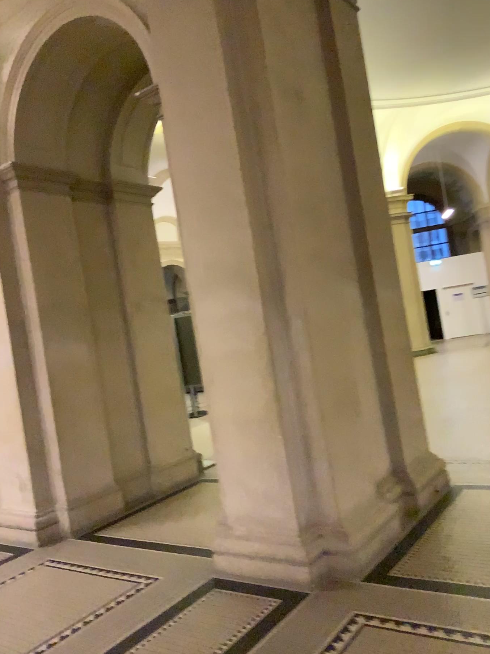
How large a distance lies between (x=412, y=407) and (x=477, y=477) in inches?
31.1

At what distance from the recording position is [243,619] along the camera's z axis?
3.06 m

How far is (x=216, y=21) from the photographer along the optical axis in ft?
11.2

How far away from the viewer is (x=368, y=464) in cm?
392

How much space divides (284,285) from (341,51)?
2.15 meters

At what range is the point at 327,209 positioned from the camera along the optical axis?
3834mm

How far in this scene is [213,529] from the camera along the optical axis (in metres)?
4.42

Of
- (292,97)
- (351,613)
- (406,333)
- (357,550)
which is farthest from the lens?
(406,333)

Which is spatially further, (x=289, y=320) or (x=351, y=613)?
(x=289, y=320)

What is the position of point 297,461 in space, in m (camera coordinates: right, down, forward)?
(0.32, 0.80, 3.46)

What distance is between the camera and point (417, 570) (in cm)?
327

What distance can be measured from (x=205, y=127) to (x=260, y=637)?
9.31 feet

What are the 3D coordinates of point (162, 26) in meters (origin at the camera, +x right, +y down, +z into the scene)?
(-0.53, -1.90, 3.64)

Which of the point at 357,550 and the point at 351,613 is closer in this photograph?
the point at 351,613

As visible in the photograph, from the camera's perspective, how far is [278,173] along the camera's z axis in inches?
136

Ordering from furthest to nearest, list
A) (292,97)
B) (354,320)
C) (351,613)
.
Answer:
(354,320)
(292,97)
(351,613)

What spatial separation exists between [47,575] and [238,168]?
10.0 ft

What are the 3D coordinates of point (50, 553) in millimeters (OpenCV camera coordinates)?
(-1503, 1755, 4497)

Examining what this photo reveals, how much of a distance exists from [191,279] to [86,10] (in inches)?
87.5

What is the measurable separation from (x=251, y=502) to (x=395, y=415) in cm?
142

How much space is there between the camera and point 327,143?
13.3ft

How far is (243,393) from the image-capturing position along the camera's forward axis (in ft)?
11.6
